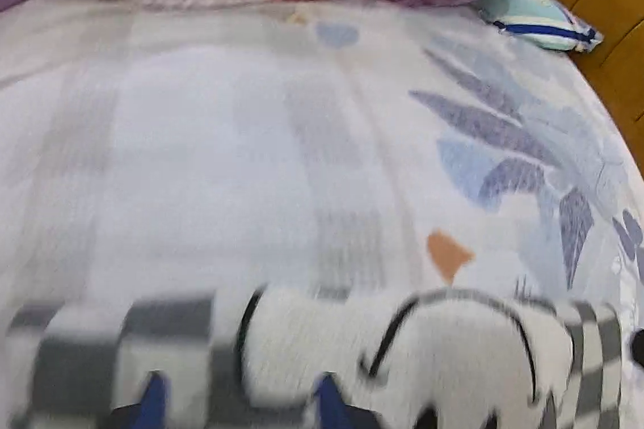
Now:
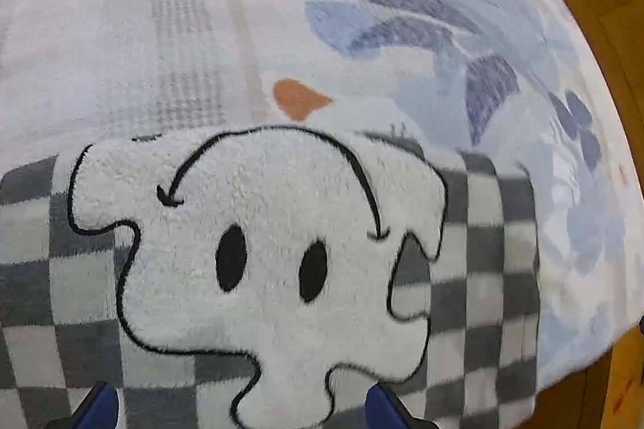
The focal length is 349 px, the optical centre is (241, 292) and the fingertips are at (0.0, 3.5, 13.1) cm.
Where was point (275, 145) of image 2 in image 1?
[464, 318]
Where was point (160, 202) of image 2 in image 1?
[356, 378]
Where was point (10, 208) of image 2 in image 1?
[145, 351]
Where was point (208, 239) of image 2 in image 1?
[406, 419]
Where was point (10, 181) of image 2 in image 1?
[143, 313]
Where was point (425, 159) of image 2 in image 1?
[558, 317]
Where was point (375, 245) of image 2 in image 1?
[530, 411]
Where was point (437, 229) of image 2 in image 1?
[565, 383]
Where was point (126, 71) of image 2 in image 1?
[274, 199]
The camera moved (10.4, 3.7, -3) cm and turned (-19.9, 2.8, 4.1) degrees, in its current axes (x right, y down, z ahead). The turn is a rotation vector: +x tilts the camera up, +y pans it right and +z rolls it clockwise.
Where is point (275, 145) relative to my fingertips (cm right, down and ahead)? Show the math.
In image 1: (464, 318)
Lens distortion: too large to triangulate
Depth ≈ 21.4 cm
Right of the camera ≈ 2.2 cm
Down from the camera ≈ -9.6 cm
Offset = (right, down, depth) - fingertips = (2.2, -9.6, 21.4) - (0.0, 3.5, 13.1) = (2.2, -13.1, 8.3) cm
Would closing now pinch that exact spot? no
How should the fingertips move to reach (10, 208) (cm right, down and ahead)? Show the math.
In image 1: (145, 351)
Lens distortion: too large to triangulate
Depth ≈ 20.2 cm
Right of the camera ≈ -16.4 cm
Down from the camera ≈ -5.9 cm
Offset = (right, down, depth) - fingertips = (-16.4, -5.9, 20.2) - (0.0, 3.5, 13.1) = (-16.4, -9.4, 7.1) cm
Would closing now pinch that exact spot? no
